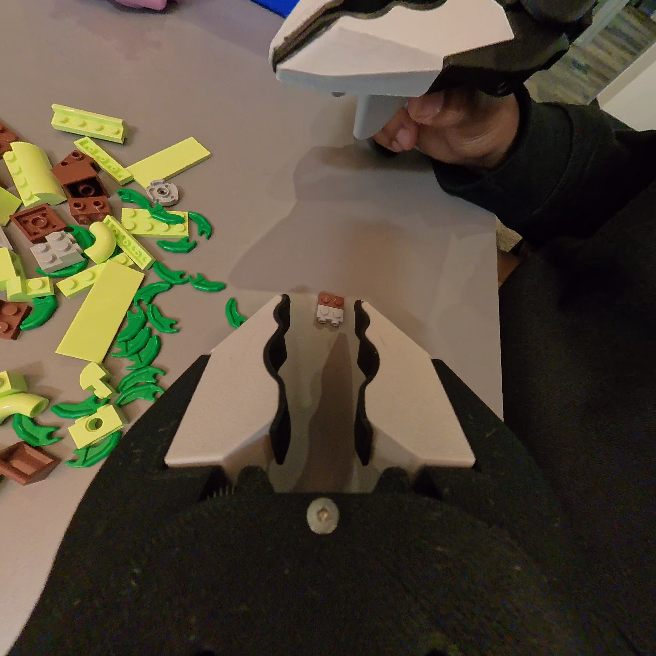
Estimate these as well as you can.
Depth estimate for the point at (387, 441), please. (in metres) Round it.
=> 0.07 metres.
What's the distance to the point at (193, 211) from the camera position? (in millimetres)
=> 165 millimetres.
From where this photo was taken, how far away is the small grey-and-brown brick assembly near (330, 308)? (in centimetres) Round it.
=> 16 centimetres.
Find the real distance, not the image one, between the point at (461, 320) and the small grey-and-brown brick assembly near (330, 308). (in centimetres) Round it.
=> 10 centimetres.
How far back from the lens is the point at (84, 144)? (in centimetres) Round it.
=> 15 centimetres.
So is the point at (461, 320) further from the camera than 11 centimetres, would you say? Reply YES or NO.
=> YES.
